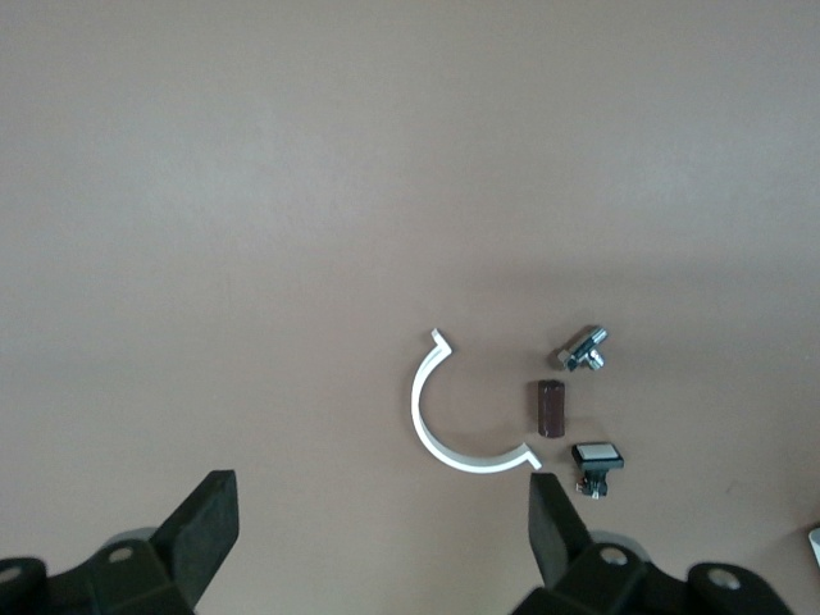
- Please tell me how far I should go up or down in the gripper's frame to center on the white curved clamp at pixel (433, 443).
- Down by 0.124 m
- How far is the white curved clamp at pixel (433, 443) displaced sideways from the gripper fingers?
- Right by 0.032 m
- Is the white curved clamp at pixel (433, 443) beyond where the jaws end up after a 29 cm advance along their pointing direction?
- Yes
